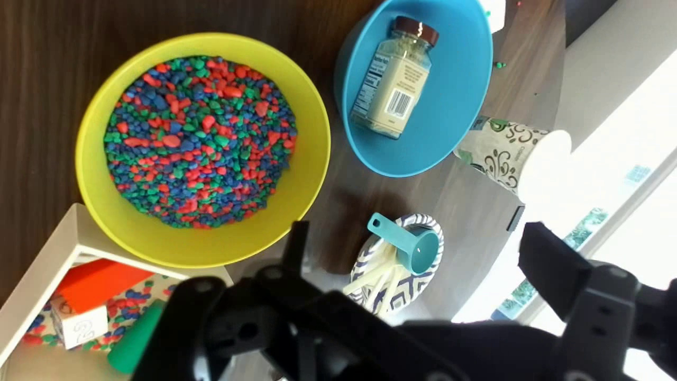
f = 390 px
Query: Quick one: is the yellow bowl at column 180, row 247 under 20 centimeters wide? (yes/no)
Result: yes
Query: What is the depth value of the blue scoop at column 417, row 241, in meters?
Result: ~0.479 meters
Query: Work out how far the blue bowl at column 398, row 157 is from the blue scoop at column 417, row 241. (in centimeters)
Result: ~13.1 centimeters
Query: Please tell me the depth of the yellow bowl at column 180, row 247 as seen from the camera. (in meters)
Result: ~0.303 meters
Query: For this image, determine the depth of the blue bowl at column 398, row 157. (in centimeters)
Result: ~39.7 centimeters
